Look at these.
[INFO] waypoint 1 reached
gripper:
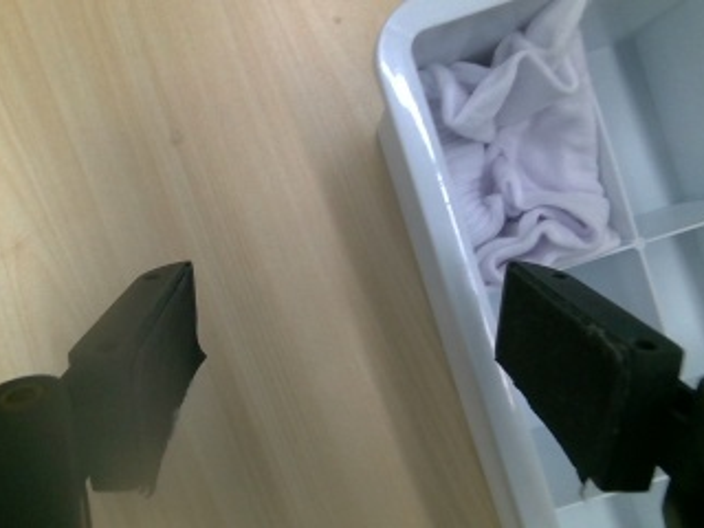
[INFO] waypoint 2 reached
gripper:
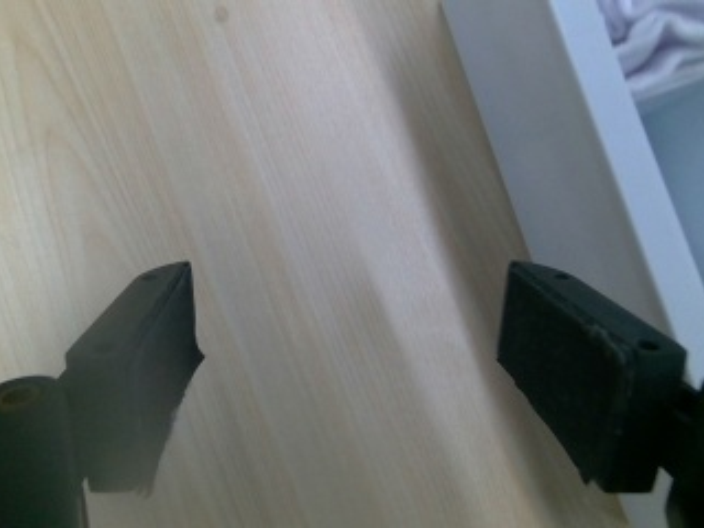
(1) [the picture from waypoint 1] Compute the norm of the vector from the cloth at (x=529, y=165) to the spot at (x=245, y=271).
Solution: 11.6 cm
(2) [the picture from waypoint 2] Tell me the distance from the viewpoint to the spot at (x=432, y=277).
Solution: 18.8 cm
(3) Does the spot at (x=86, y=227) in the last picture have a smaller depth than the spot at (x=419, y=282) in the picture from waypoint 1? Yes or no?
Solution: yes
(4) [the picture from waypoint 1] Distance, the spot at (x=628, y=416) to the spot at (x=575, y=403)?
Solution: 0.9 cm
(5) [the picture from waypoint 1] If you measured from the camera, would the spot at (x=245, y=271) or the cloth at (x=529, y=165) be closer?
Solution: the cloth at (x=529, y=165)
